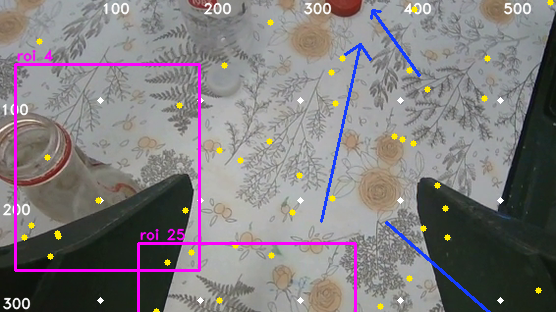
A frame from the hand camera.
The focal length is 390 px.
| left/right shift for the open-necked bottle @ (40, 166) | Left by 14.4 cm. |
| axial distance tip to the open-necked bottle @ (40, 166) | 3.8 cm. |
